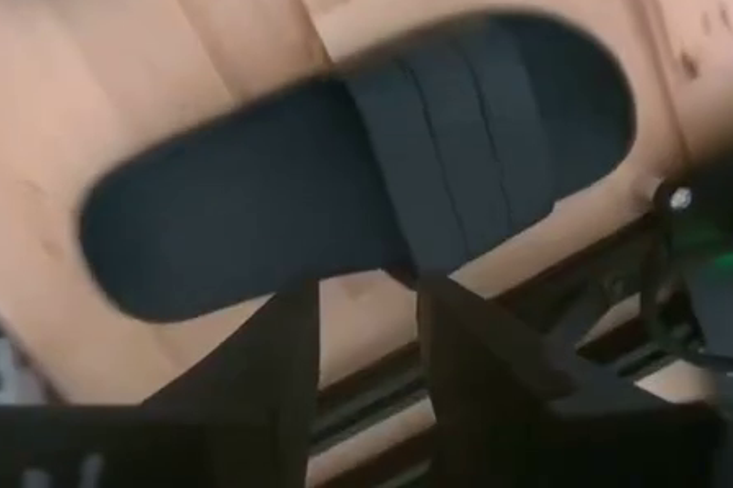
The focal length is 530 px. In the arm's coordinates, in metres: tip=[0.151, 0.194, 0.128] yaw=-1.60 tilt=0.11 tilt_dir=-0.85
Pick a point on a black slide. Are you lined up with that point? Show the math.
Black slide: pixel (396, 162)
Going straight down, the gripper lands at: (325, 156)
Error right in the picture ≈ 0.026 m
Error up in the picture ≈ 0.003 m
Picture right, in the arm's axes = (cos(yaw), sin(yaw)) = (cos(-1.60), sin(-1.60)) = (-0.029, -1.000)
Picture up, in the arm's axes = (-sin(yaw), cos(yaw)) = (1.000, -0.029)
Move = error right × picture right + error up × picture up = 0.026 × (-0.029, -1.000) + 0.003 × (1.000, -0.029) = (0.002, -0.026) m
New position = tip + move = (0.151, 0.194) + (0.002, -0.026) = (0.153, 0.168) m
Distance to move = √(0.002² + (-0.026)²) = 0.026 m
Lined up (within 0.02 m)? 0.026 ≥ 0.02, so no
